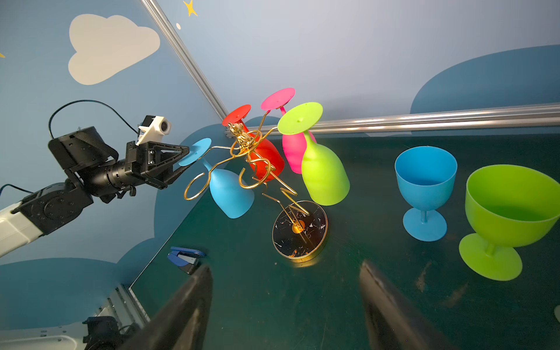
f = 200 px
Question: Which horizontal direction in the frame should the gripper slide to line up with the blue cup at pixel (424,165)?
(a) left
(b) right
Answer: b

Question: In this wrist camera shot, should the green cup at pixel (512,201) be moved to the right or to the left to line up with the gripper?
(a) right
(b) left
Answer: b

